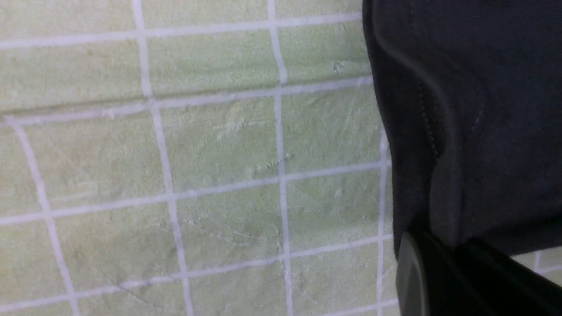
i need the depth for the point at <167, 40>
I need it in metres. ~0.149 m.
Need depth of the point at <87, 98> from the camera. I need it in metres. ~0.151 m.
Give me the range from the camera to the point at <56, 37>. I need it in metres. ~0.142 m.
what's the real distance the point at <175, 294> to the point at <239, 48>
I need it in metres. ~0.116 m.
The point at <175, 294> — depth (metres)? ~0.187 m.
